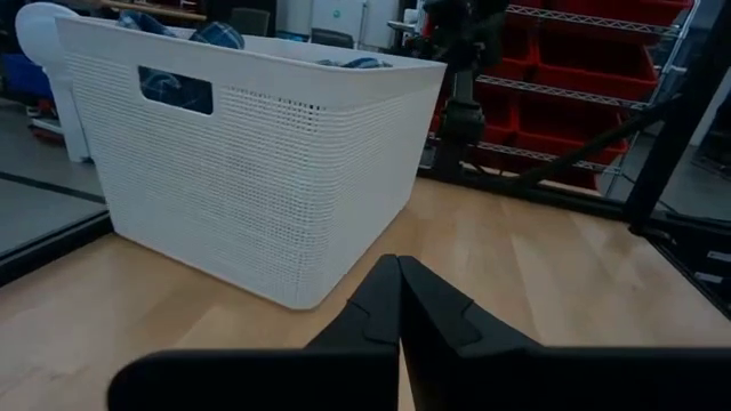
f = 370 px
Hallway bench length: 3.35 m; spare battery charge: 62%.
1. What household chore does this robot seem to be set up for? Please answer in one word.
Laundry
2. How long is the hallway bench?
3.35 m
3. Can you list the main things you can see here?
I can see a white plastic basket with plaid cloth in it, a wooden tabletop, black gripper fingers, a black metal frame, and red bins on wire shelves.
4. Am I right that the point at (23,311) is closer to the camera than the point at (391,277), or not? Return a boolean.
false
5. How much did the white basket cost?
I can't tell what the basket cost from a photo.
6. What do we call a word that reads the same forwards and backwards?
A word that reads the same in both directions is called a palindrome.
